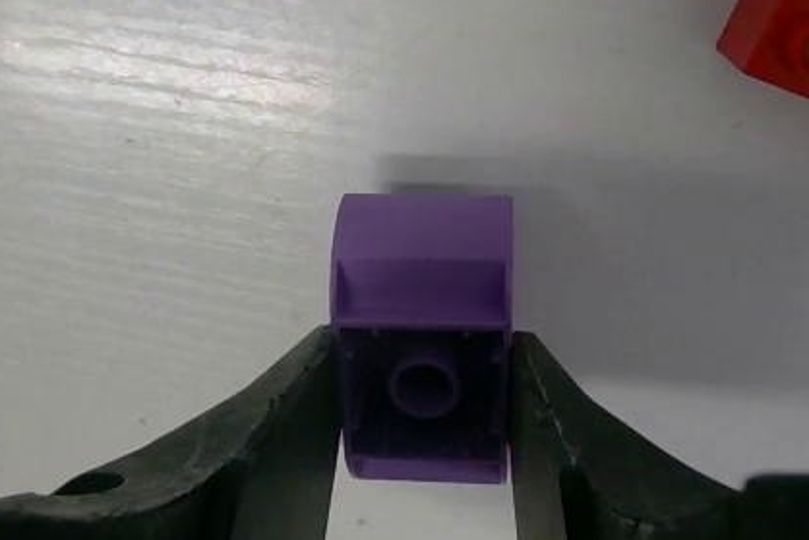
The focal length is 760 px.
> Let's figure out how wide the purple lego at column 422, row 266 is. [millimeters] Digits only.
30
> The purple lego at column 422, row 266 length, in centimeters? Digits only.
5.4
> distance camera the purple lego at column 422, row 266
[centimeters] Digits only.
13.2
